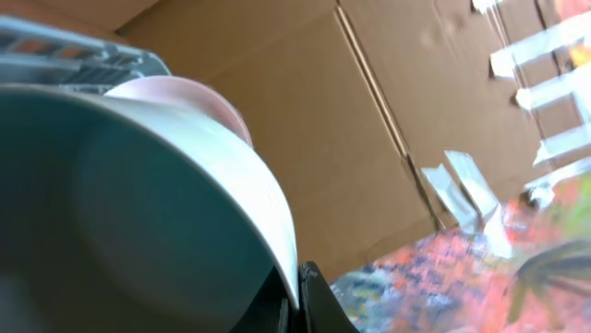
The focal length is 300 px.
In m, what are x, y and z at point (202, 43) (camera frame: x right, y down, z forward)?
(-0.215, -0.283, 0.685)

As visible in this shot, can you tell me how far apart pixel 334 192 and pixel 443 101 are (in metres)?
0.334

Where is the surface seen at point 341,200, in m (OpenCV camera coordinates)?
(0.111, 0.081, 0.747)

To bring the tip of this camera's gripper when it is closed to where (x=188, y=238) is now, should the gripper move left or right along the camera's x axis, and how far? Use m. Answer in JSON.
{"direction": "left", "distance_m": 0.046}

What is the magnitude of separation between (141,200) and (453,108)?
738 mm

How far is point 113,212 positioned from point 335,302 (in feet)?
0.348

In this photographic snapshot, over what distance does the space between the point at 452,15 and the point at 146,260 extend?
2.523 ft

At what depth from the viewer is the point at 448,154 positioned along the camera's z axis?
28.51 inches

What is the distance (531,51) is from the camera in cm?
67.6

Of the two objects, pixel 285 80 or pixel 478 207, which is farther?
pixel 478 207

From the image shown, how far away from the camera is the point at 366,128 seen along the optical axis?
71.2 centimetres

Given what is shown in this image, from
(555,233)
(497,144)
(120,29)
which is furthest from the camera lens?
(555,233)

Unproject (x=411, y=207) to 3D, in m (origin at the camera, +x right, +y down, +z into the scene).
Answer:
(0.289, 0.101, 0.752)

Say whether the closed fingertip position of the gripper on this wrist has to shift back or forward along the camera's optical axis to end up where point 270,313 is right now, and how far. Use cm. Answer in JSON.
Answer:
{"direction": "back", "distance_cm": 3.4}

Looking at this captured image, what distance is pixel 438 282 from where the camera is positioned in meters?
0.802

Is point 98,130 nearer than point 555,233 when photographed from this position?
Yes

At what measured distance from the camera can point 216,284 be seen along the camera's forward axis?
0.440 feet

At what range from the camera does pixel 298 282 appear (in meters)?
0.082

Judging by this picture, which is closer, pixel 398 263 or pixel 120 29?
pixel 120 29

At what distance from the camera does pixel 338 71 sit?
2.251ft

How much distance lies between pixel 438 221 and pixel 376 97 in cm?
35.2

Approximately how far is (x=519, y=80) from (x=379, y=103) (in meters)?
0.327

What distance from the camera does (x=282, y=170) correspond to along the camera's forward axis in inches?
28.80

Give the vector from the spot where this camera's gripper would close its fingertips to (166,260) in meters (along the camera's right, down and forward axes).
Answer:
(-0.057, 0.008, 0.038)

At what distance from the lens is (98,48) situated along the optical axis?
36.2 cm

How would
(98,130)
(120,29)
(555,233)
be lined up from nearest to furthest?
(98,130)
(120,29)
(555,233)

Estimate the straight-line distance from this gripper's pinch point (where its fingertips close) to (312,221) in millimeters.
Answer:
671
